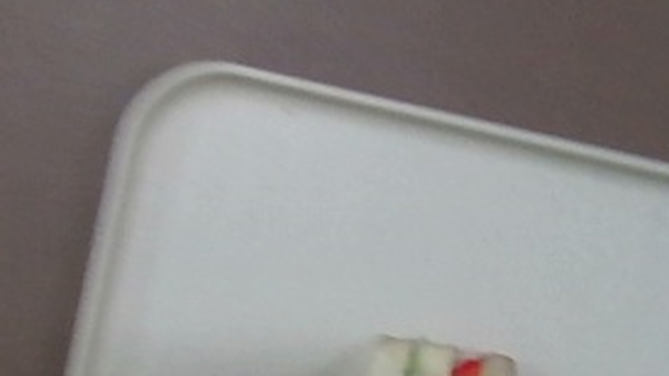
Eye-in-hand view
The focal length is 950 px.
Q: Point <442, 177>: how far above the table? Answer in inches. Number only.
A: 0.0
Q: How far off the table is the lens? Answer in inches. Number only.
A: 13.1
